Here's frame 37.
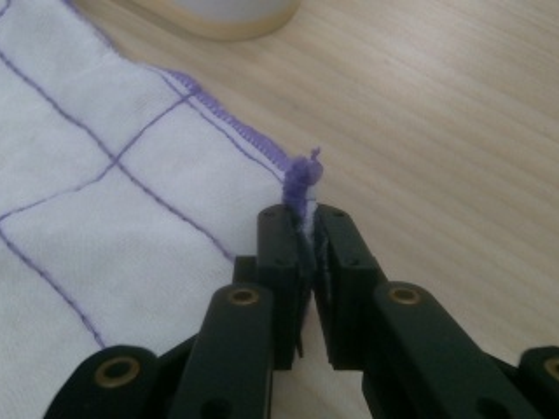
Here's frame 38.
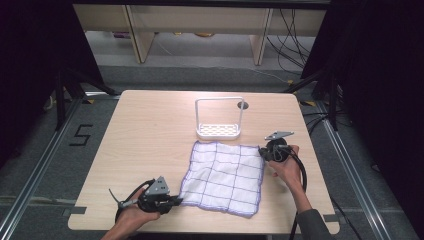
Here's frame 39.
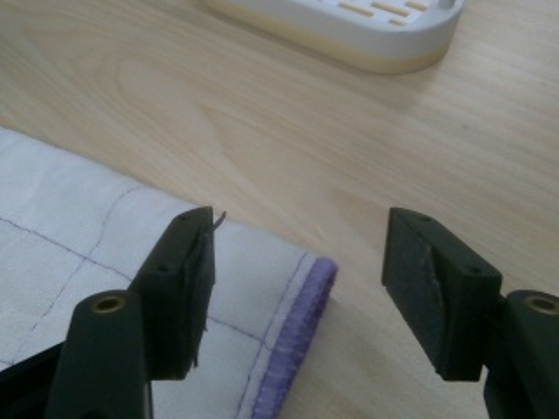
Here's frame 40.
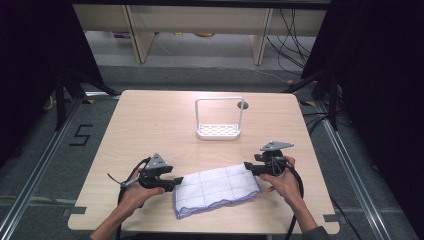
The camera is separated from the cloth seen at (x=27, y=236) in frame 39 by 16.8 centimetres.
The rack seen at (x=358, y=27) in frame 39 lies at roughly 18.4 centimetres from the camera.
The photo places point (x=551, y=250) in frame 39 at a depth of 14.6 centimetres.
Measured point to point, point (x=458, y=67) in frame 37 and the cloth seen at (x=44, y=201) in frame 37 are 17.7 centimetres apart.
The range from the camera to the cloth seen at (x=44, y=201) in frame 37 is 13.0 centimetres.
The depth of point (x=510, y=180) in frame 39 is 16.2 centimetres.
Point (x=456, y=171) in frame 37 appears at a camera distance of 14.7 centimetres.
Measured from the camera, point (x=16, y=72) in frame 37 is 15.2 centimetres away.
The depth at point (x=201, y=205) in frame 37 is 12.8 centimetres.
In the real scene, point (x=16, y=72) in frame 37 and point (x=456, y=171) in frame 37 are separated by 18.2 centimetres, point to point.
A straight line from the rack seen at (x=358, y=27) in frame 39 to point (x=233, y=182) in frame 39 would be 9.7 centimetres long.
